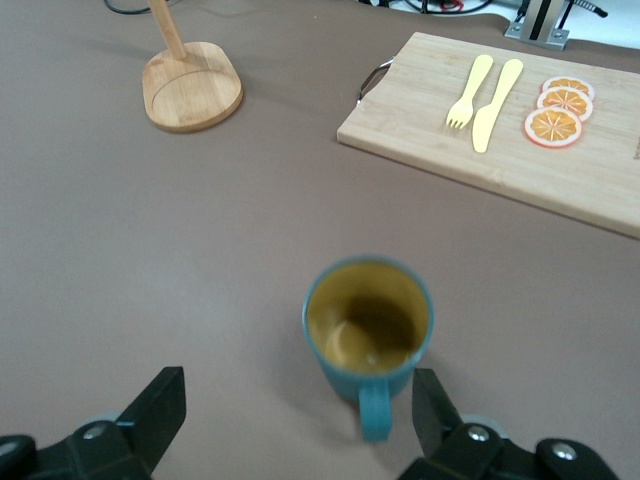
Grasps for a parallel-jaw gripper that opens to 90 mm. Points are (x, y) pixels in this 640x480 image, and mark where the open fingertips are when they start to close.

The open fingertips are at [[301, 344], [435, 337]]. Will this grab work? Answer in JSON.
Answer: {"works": true}

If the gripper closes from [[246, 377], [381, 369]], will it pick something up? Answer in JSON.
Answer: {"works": false, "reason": "finger_hits_object"}

